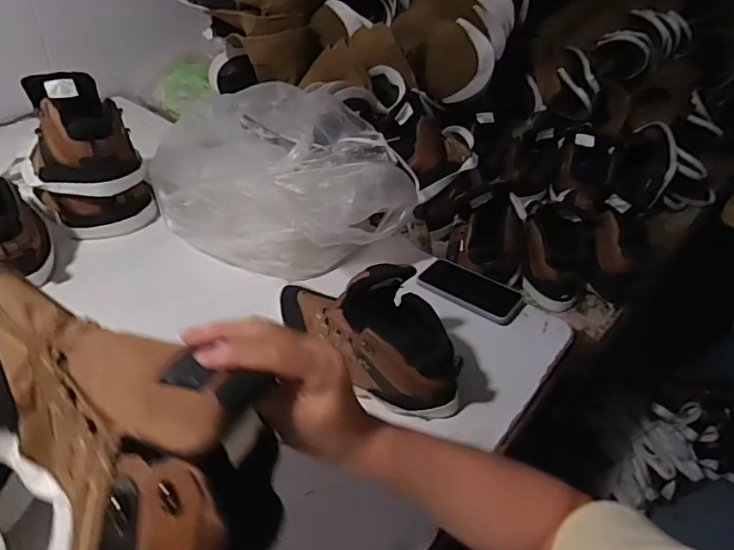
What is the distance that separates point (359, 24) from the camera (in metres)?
1.172

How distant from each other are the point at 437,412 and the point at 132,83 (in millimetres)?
1170

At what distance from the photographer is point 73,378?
12.61 inches

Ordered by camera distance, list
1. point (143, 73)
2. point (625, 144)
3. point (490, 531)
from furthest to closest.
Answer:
point (143, 73), point (625, 144), point (490, 531)

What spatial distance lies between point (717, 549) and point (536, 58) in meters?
1.456

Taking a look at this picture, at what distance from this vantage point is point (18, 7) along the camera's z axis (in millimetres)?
1124

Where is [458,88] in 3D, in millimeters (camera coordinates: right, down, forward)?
(220, -447, 1245)

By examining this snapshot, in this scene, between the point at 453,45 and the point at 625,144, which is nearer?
the point at 625,144

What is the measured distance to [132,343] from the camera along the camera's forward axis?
1.067 feet

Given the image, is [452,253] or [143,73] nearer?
[452,253]

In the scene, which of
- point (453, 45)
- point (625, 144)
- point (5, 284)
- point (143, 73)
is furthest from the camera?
point (143, 73)

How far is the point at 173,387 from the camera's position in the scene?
0.291 metres

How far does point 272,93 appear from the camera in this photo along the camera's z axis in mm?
911

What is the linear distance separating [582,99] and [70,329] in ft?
4.327

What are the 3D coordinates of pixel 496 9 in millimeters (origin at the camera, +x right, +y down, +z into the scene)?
(311, -635, 1234)

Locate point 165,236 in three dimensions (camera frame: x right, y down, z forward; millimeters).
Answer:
(-319, -61, 852)

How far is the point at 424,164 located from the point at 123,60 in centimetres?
84.9

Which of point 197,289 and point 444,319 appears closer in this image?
point 444,319

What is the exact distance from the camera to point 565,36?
1368 mm

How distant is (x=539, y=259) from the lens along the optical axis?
895 mm

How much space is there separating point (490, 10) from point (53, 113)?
965 mm

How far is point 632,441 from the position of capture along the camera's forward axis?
52.40 inches

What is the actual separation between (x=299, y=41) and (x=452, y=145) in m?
0.418
